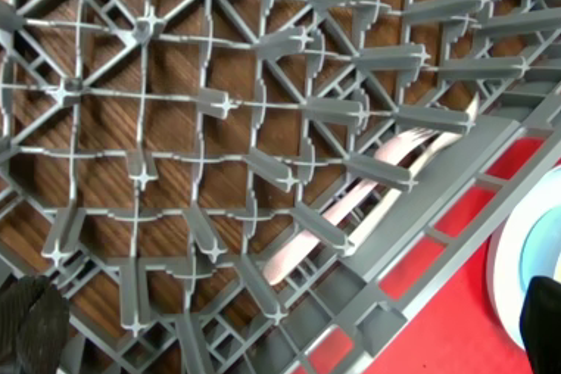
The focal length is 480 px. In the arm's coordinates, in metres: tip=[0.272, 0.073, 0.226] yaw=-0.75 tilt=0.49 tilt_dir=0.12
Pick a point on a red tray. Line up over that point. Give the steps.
Red tray: pixel (451, 357)
Going straight down, the gripper lands at: (176, 154)
Error right in the picture ≈ 0.233 m
Error up in the picture ≈ -0.187 m
Picture right, in the arm's axes = (cos(yaw), sin(yaw)) = (cos(-0.75), sin(-0.75)) = (0.732, -0.682)
Picture up, in the arm's axes = (-sin(yaw), cos(yaw)) = (0.682, 0.732)
Move = error right × picture right + error up × picture up = 0.233 × (0.732, -0.682) + (-0.187) × (0.682, 0.732) = (0.043, -0.296) m
Goal = tip + move = (0.272, 0.073) + (0.043, -0.296) = (0.315, -0.223) m
Distance to move = √(0.043² + (-0.296)²) = 0.299 m
Lined up already (within 0.02 m)? 0.299 ≥ 0.02, so no
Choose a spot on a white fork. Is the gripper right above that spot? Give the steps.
White fork: pixel (402, 145)
Going straight down, the gripper lands at: (176, 154)
Error right in the picture ≈ 0.155 m
Error up in the picture ≈ 0.005 m
Picture right, in the arm's axes = (cos(yaw), sin(yaw)) = (cos(-0.75), sin(-0.75)) = (0.732, -0.682)
Picture up, in the arm's axes = (-sin(yaw), cos(yaw)) = (0.682, 0.732)
Move = error right × picture right + error up × picture up = 0.155 × (0.732, -0.682) + 0.005 × (0.682, 0.732) = (0.117, -0.102) m
Goal = tip + move = (0.272, 0.073) + (0.117, -0.102) = (0.389, -0.029) m
Distance to move = √(0.117² + (-0.102)²) = 0.155 m
Lined up (within 0.02 m)? 0.155 ≥ 0.02, so no
